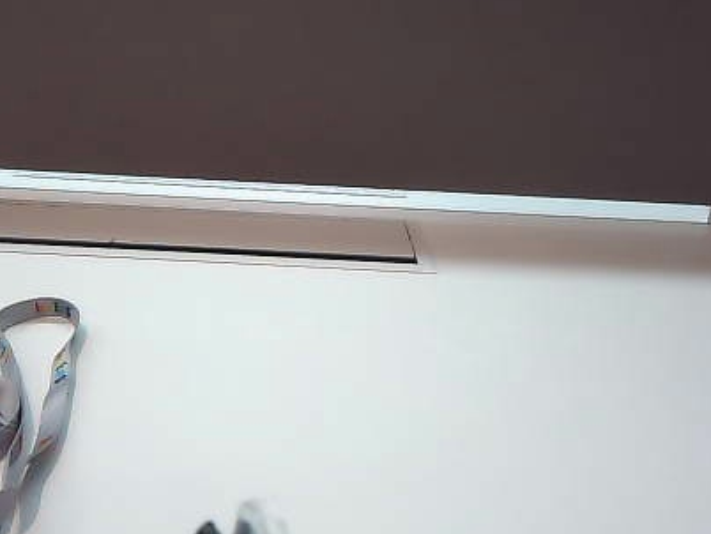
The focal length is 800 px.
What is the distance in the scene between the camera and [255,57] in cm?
69.6

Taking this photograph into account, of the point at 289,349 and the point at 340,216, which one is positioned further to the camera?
the point at 340,216

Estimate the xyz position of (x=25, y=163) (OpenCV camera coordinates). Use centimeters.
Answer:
(-30.6, -9.6, 72.6)

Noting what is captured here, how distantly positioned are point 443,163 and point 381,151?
0.059 metres

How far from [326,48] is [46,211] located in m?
0.287

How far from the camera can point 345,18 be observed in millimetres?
686

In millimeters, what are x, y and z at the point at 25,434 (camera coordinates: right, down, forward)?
(-163, 82, 394)

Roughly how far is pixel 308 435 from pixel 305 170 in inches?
14.30

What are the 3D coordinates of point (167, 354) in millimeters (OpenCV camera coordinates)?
(-117, 54, 495)

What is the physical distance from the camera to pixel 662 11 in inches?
27.57

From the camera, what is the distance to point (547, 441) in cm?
44.9

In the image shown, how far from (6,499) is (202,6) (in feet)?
1.520

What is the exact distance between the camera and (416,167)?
2.465ft

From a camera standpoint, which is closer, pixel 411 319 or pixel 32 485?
pixel 32 485

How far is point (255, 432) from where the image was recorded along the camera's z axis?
431 millimetres

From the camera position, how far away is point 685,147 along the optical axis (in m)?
0.758

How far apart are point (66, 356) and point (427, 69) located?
0.408m

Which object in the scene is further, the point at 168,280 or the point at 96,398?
the point at 168,280

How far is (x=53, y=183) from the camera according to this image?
0.766 metres

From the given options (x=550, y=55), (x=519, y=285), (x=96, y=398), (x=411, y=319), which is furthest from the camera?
(x=550, y=55)

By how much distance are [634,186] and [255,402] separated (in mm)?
473

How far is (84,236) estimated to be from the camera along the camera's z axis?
0.652 meters

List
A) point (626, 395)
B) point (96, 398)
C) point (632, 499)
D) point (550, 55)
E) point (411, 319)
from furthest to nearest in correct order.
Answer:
point (550, 55)
point (411, 319)
point (626, 395)
point (96, 398)
point (632, 499)
